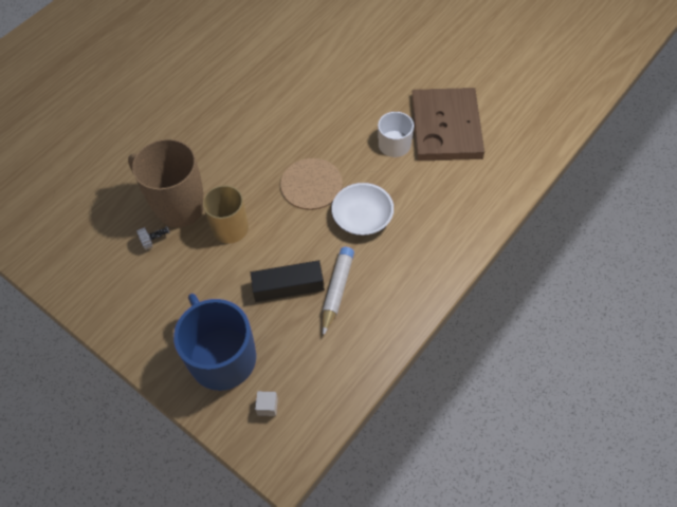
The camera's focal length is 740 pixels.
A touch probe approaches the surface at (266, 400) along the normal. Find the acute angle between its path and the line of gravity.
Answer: 0 degrees
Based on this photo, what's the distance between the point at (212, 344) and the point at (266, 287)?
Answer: 9.6 cm
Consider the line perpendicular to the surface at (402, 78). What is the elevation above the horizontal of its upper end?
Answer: 90 degrees
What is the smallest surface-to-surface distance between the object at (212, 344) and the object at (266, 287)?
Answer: 4.1 cm
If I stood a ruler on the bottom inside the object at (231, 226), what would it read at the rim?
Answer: 6.1 cm
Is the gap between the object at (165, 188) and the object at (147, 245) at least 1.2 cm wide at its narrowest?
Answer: No
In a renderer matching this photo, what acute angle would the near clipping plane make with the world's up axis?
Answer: 60 degrees
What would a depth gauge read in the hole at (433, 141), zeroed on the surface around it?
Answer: 1.0 cm
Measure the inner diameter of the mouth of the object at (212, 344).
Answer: 7.8 cm
